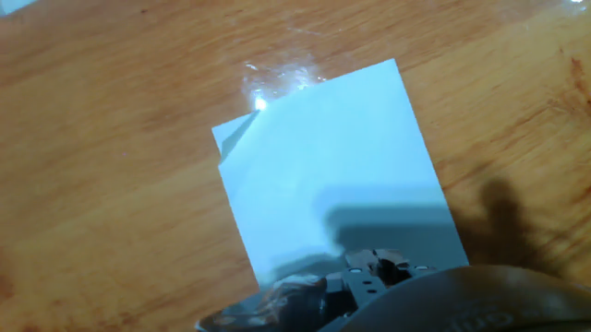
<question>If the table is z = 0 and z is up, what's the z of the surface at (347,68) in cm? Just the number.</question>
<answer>0.0</answer>
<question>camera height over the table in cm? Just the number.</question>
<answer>31.4</answer>
